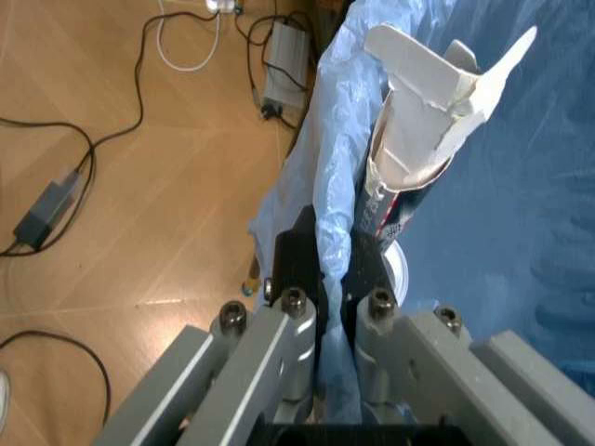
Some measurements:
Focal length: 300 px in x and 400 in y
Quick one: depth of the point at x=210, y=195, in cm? Maybe 89.6 cm.
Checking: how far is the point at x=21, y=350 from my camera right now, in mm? Its depth is about 685 mm.
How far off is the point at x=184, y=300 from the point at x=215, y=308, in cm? That's roughly 8.2 cm.
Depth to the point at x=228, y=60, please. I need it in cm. Close to 104.0 cm.
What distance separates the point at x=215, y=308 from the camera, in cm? About 81.3 cm.
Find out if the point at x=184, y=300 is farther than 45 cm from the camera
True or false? True.
